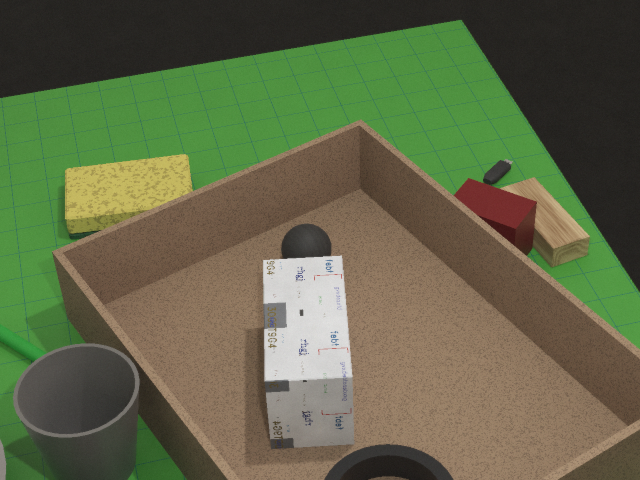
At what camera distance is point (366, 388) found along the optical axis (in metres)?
0.977

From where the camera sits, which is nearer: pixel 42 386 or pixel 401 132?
pixel 42 386

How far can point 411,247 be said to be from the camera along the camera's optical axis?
109.8 centimetres

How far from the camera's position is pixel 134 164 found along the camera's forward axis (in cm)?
116.4

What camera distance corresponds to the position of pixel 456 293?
3.455ft

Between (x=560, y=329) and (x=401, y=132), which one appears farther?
(x=401, y=132)

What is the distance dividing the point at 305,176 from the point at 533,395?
28.8 cm

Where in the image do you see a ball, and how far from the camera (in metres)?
[306,242], 1.049 metres

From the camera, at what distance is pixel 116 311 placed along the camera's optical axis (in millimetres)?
1052

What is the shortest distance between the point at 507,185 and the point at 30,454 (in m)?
0.494

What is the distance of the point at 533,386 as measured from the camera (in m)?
0.973

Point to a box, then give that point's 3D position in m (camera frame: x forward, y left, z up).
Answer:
(307, 353), at (0.904, 0.009, -0.081)

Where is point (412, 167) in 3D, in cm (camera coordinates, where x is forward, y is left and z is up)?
(106.6, -7.8, 6.1)

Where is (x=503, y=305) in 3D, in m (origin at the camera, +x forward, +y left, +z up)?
(1.025, -0.149, -0.053)

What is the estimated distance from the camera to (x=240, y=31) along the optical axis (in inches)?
119.85

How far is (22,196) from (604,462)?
23.81 inches

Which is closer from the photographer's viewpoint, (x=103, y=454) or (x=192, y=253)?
(x=103, y=454)

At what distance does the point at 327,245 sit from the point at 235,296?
0.088 meters

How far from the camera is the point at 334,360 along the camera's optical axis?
898mm
